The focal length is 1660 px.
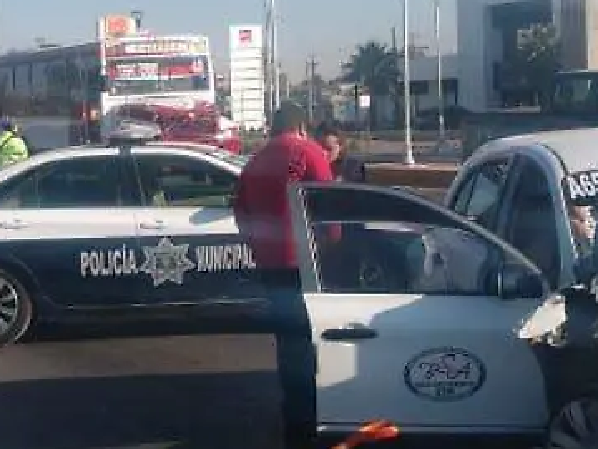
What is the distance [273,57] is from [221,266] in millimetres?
45258

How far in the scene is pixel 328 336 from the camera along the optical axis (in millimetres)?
7946

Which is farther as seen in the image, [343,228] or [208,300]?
[208,300]

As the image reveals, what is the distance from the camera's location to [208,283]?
43.5 feet

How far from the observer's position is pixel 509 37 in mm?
75018

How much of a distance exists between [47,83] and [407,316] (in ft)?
139

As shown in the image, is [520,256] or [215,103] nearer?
[520,256]

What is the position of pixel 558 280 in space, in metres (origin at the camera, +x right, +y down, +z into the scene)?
(1.32, 0.28, 8.59)

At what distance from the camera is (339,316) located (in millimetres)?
8000

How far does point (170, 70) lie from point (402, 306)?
118ft

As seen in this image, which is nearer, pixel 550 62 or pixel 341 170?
pixel 341 170

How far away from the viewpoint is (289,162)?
407 inches

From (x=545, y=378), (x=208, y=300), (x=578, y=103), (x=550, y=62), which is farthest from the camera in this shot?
(x=550, y=62)

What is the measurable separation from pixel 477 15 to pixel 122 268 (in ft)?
213

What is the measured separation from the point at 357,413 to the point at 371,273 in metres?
0.81

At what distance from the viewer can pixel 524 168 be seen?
936cm

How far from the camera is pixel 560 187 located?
8.80 m

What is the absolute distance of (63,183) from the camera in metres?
13.5

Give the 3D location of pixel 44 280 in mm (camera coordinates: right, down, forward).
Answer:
(-2051, 448, 13281)

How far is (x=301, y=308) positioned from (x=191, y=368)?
13.6 feet

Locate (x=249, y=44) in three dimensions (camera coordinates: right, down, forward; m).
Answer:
(-1.58, -5.76, 53.08)

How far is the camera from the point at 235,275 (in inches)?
523

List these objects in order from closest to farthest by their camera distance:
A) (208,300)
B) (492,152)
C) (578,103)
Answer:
(492,152) < (208,300) < (578,103)
